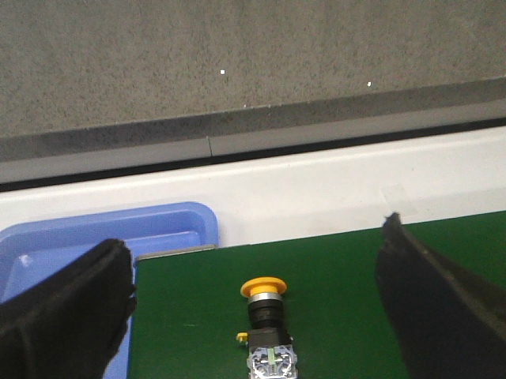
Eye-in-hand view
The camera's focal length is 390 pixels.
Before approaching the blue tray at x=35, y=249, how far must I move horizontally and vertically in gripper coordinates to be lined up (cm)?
24.3 centimeters left, then 16.5 centimeters down

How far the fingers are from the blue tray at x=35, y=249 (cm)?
41.7 centimeters

